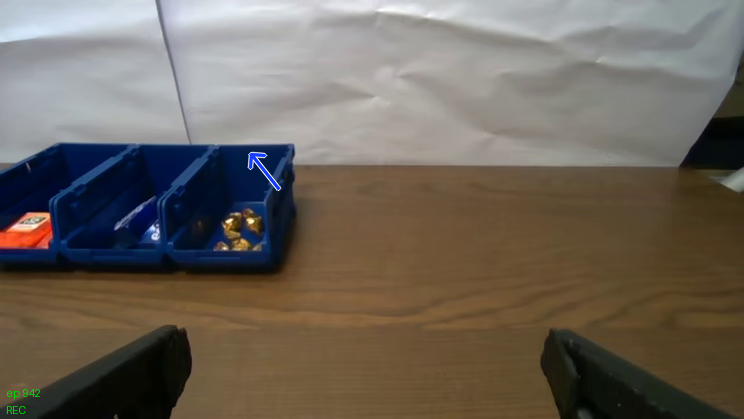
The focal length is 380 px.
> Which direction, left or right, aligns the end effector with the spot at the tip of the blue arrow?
left
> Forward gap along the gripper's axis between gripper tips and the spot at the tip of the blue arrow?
325mm
